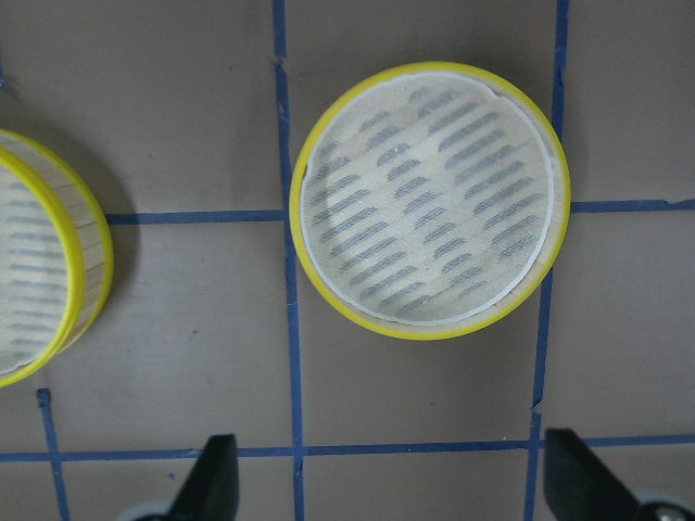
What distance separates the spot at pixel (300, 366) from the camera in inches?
19.2 in
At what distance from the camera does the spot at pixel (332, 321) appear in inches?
18.9 in
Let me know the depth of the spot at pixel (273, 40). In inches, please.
16.8 in
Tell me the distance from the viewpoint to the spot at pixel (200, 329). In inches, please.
18.8 in
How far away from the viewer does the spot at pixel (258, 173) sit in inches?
17.7 in
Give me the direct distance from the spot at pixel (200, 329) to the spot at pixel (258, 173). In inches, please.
6.2 in
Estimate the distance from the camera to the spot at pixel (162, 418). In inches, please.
19.6 in
